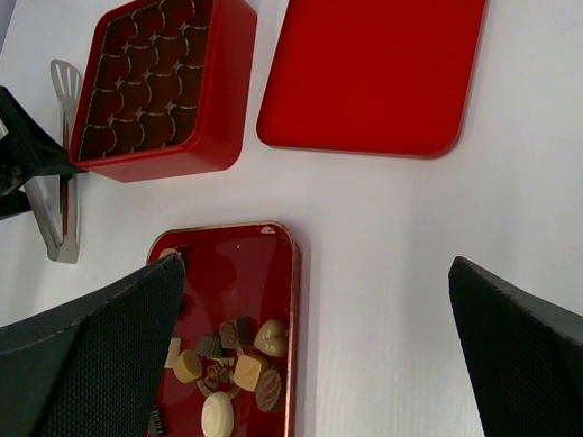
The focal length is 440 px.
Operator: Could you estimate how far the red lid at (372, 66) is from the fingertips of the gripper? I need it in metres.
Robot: 0.266 m.
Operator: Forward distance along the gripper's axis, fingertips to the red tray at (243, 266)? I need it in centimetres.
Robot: 12.9 cm.
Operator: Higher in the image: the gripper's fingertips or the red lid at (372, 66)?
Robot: The red lid at (372, 66).
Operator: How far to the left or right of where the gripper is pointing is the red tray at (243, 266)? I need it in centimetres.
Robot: Left: 6.7 cm.
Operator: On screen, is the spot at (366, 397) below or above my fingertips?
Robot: Below.
